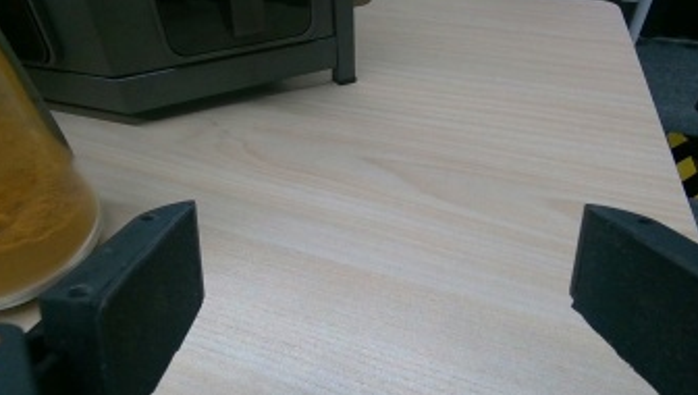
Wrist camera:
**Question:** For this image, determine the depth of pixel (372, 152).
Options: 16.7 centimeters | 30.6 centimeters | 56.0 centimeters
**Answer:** 16.7 centimeters

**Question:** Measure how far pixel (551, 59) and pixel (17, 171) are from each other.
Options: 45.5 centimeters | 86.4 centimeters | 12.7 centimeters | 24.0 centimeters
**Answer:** 24.0 centimeters

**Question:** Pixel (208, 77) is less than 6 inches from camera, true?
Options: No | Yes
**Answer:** No

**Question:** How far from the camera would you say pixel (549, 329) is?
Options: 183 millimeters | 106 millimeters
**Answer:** 106 millimeters

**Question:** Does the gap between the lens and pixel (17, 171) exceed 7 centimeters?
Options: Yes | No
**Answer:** Yes

